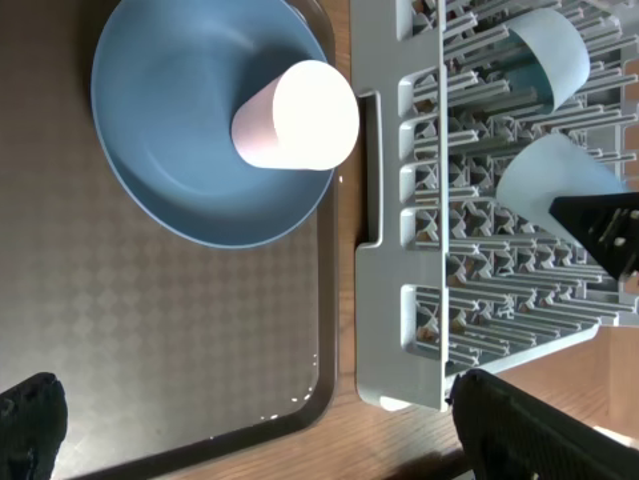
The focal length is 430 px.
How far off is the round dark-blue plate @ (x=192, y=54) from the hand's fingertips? 31.3 cm
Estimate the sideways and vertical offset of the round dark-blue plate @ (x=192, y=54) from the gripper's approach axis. left 5.1 cm / up 5.4 cm
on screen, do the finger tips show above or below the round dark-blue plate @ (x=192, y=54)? below
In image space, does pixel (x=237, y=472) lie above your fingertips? no
